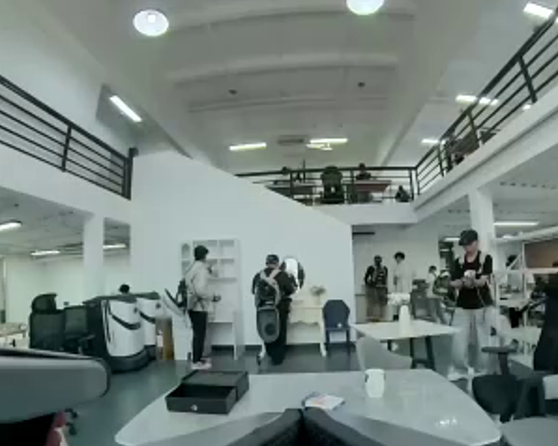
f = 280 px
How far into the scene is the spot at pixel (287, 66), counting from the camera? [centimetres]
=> roughly 659 centimetres
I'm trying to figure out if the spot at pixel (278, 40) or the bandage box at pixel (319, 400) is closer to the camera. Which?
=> the bandage box at pixel (319, 400)
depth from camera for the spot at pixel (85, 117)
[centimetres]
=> roughly 446 centimetres
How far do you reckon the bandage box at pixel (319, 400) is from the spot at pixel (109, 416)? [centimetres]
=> roughly 240 centimetres
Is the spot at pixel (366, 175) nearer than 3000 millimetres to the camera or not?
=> no
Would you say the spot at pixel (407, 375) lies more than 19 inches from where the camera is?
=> yes
